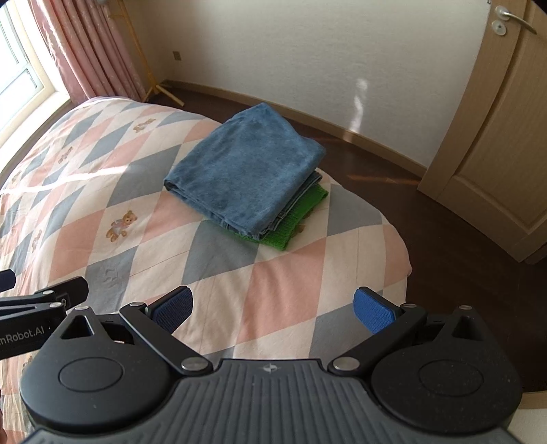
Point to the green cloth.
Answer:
[301, 215]

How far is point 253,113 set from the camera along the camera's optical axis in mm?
502

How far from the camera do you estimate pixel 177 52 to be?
148.0cm

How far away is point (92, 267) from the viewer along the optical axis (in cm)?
44.2

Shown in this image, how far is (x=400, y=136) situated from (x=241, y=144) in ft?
3.243

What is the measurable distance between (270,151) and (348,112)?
0.959m

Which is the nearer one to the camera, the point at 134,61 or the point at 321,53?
the point at 321,53

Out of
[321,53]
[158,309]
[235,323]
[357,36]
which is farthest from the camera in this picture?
[321,53]

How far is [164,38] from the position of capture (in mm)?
1385

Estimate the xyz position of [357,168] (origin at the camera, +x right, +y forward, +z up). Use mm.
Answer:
(444, 1251, 339)

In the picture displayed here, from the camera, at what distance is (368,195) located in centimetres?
116.6

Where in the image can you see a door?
(495, 136)

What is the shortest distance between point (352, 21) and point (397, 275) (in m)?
1.035

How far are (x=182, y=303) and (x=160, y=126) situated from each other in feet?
2.185

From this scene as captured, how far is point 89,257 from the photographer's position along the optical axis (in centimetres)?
44.9

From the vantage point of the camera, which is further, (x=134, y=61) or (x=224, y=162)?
(x=134, y=61)

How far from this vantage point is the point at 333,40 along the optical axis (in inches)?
35.14

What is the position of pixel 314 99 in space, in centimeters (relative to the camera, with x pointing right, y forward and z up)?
(23.1, 125.0, 73.4)

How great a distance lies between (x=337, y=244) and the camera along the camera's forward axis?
430 millimetres
